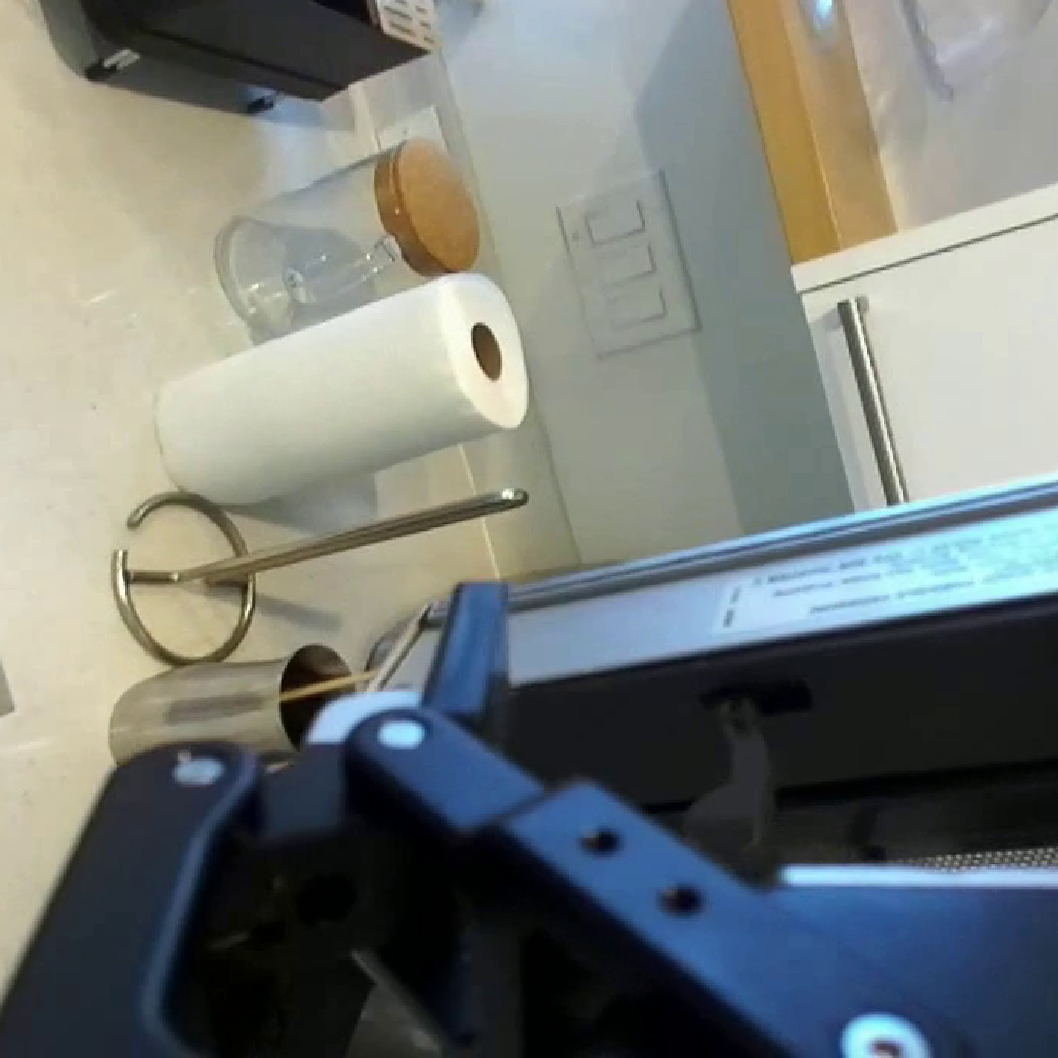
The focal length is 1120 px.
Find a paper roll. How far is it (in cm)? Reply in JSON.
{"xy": [392, 381], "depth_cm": 80.1}
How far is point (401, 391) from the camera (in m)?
0.802
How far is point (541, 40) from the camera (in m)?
1.191
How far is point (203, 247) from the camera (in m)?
0.978
